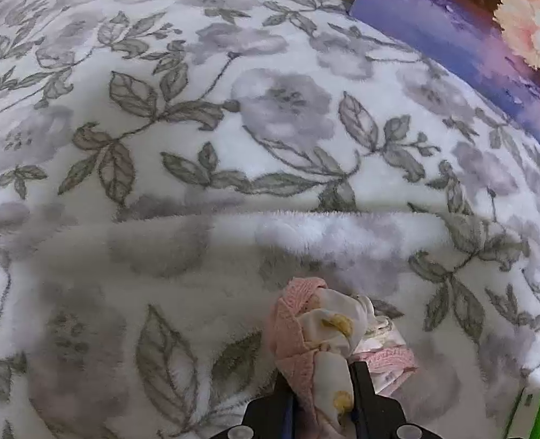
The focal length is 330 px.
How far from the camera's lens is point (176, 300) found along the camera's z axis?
13.8 cm

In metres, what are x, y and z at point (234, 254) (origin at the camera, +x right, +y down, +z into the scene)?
(-0.016, 0.015, 0.145)

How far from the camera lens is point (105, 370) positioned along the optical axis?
0.391 feet

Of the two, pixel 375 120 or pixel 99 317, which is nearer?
pixel 99 317

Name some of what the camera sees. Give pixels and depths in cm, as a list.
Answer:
- pink-and-cream cloth [321, 348]: 10.0 cm

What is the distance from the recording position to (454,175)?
201mm

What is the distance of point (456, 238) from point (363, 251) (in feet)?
0.19

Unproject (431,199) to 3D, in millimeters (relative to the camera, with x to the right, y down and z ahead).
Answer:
(98, -15, 186)

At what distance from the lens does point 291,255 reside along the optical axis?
0.495 feet

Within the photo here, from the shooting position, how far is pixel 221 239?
0.14m

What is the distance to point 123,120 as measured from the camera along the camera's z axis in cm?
17.7

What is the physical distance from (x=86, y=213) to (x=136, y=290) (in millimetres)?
50

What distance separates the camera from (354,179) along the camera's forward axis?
182 mm

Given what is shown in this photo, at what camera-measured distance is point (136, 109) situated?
18.2cm

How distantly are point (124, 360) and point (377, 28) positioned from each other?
1.083 ft

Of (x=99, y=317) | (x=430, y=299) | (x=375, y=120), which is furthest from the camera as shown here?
(x=375, y=120)

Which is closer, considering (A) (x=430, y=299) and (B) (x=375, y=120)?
(A) (x=430, y=299)

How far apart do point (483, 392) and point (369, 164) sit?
15.1 cm
